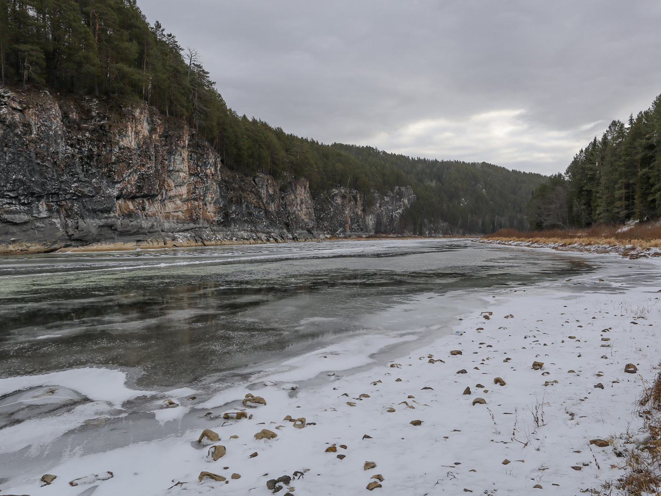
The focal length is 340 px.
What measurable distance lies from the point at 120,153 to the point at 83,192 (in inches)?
294

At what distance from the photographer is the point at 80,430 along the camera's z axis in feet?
13.6

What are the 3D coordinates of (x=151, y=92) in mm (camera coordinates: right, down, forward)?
(-30352, -26491, 59662)

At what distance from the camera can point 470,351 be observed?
6245mm

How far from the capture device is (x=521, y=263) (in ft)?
80.5

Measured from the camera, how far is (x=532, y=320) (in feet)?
26.7

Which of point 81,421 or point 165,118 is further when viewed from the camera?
point 165,118

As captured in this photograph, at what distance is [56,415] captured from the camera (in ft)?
14.8

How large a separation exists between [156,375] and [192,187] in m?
59.1

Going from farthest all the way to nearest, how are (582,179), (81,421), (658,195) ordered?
1. (582,179)
2. (658,195)
3. (81,421)

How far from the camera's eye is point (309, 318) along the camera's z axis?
31.3 ft

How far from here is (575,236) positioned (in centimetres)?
4538

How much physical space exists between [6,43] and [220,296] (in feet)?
177

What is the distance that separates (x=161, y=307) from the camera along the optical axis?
36.5 ft

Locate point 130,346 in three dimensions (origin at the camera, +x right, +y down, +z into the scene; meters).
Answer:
(-4.16, 2.05, 7.31)

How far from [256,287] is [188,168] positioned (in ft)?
166

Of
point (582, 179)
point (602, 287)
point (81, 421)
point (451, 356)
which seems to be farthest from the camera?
point (582, 179)

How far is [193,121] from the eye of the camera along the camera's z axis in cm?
6806

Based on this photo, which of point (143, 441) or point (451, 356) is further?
point (451, 356)

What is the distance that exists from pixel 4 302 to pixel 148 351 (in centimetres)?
921

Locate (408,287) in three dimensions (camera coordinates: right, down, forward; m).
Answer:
(3.38, 1.71, 14.55)

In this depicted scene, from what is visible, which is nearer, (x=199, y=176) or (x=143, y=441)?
(x=143, y=441)

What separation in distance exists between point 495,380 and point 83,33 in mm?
63429
